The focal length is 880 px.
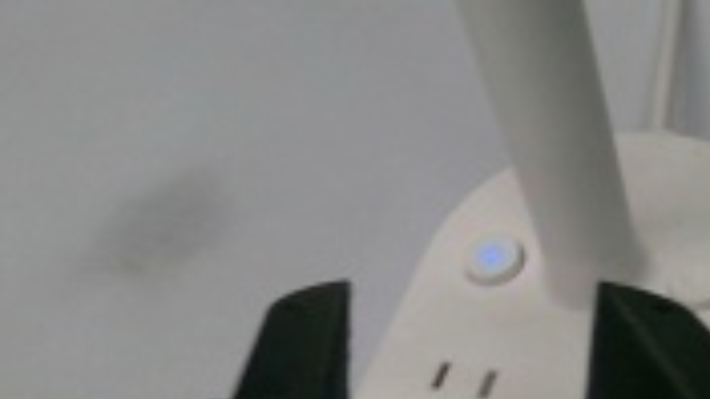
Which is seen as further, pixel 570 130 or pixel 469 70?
pixel 469 70

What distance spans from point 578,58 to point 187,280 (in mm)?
190

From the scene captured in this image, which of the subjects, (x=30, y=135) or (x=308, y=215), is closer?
(x=308, y=215)

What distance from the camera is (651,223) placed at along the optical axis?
0.713ft

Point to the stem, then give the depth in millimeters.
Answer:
(526, 46), 158 millimeters

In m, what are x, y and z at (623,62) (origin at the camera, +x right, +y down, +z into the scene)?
(0.092, -0.046, 0.303)

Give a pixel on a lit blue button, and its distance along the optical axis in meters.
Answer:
[498, 259], 0.224 meters

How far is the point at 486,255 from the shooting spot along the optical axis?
226 mm

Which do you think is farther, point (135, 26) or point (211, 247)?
point (135, 26)

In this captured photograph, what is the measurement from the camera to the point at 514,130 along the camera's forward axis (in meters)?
0.176

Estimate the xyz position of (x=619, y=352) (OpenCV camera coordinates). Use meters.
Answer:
(0.029, 0.017, 0.093)

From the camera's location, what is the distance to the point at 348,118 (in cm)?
34.2

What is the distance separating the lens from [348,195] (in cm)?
31.2

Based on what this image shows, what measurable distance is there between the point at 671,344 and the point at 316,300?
0.138ft

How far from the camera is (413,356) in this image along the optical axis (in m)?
0.215

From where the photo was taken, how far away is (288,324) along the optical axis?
9.6cm

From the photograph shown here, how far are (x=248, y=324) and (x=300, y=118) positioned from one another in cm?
10.0

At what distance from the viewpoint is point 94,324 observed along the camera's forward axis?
318 millimetres
